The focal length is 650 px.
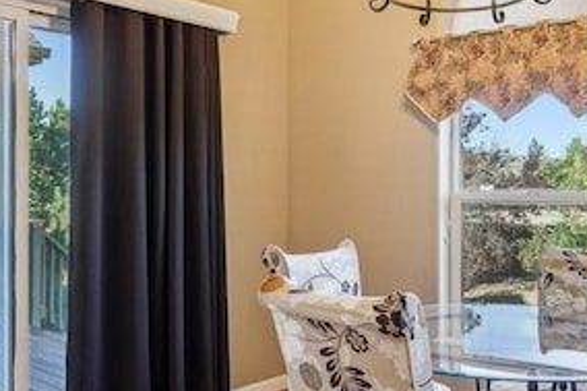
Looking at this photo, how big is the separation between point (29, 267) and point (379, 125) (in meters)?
1.91

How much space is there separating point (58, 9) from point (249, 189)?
1.39m

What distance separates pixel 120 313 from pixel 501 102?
2.06 meters

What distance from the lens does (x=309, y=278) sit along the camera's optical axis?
2.75 metres

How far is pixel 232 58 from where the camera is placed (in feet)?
12.6

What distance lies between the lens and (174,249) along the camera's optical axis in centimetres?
330

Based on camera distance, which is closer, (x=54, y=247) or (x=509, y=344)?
(x=509, y=344)

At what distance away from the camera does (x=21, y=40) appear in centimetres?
304

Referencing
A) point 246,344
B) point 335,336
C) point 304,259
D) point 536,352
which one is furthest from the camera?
point 246,344

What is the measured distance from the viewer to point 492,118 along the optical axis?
130 inches

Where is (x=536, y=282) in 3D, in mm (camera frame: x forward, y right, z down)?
(3134, 1209, 432)

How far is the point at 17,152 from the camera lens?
119 inches

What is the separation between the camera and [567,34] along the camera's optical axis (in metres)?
2.85

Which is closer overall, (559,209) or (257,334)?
(559,209)

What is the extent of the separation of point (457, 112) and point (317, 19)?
3.81 feet

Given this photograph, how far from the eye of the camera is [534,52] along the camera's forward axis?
2947 mm

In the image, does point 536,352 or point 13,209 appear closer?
point 536,352

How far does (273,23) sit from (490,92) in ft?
5.04

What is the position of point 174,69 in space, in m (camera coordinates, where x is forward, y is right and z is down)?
(3.35, -0.58, -0.63)

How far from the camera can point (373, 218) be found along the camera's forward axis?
3.65m

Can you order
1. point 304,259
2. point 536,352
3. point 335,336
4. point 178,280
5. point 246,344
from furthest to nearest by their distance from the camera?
point 246,344 → point 178,280 → point 304,259 → point 536,352 → point 335,336

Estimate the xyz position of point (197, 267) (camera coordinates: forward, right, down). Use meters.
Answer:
(3.44, -0.49, 0.38)

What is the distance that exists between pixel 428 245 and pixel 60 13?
6.94 ft
